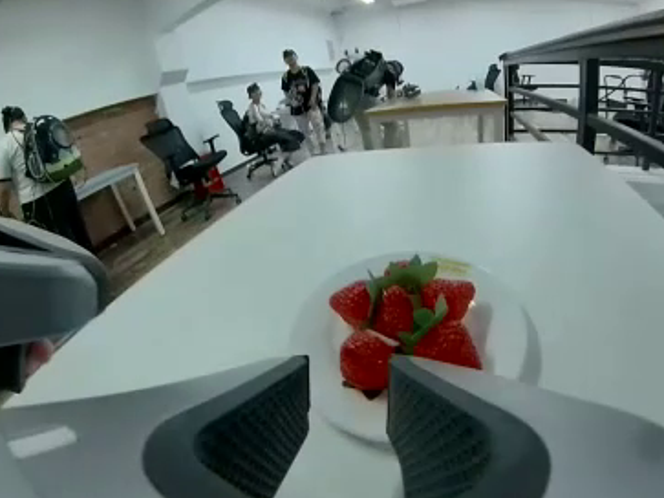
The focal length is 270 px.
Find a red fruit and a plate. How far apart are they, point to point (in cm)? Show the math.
Red fruit: at (364, 357), depth ≈ 13.4 cm
Plate: at (498, 324), depth ≈ 14.8 cm
Gap in the image plane ≈ 8.0 cm
Depth gap = 14.8 - 13.4 = 1.4 cm
Distance = sqrt(gap in the image plane^2 + depth gap^2) = sqrt(8.0^2 + 1.4^2) = 8.1 cm
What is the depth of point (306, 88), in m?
3.29
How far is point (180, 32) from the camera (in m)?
2.86
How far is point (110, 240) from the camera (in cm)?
252.3
